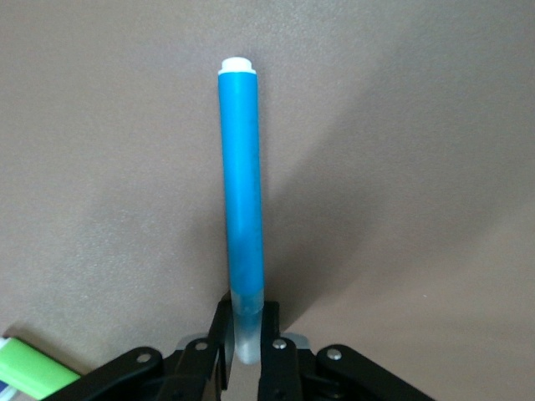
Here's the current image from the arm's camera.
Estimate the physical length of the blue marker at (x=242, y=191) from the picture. Along its longest axis, the blue marker at (x=242, y=191) measures 13.8cm.
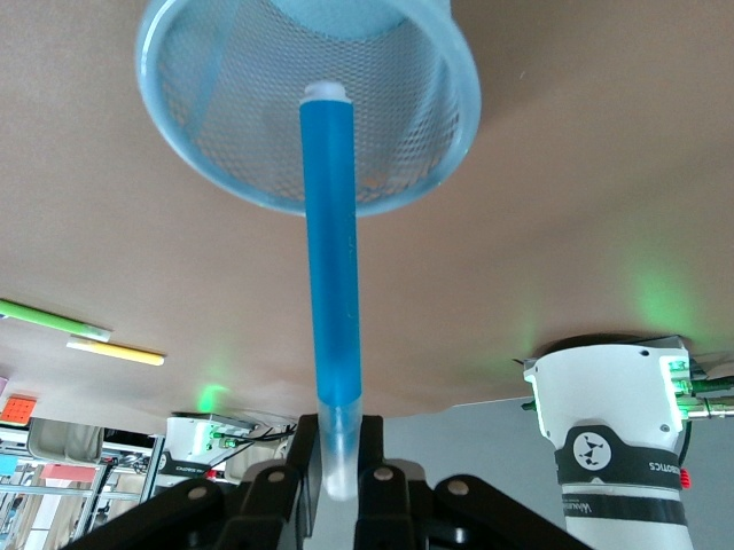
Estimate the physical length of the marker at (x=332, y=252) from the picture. Along its longest axis, the marker at (x=332, y=252) measures 13.9cm.
